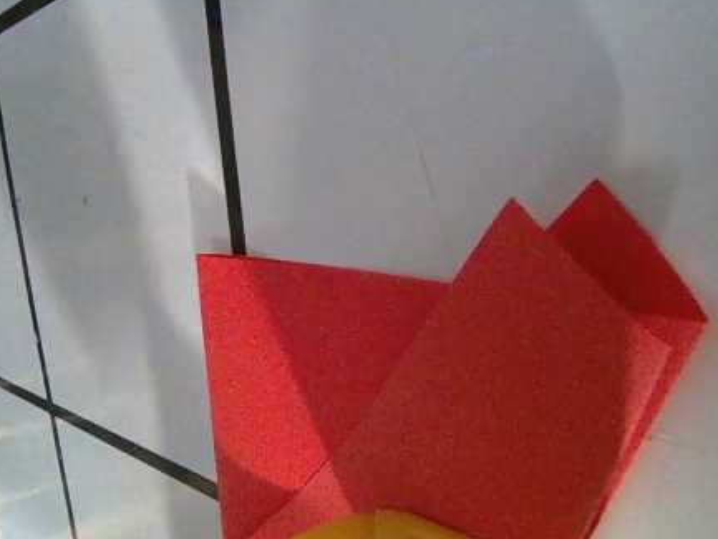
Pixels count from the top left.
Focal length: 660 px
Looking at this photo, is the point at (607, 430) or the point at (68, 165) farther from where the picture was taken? The point at (68, 165)
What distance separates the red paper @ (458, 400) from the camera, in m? ~0.075m
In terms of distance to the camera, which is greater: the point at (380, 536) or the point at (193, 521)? The point at (193, 521)
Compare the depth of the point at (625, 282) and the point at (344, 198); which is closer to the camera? The point at (625, 282)
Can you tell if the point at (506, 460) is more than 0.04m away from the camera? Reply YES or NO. YES
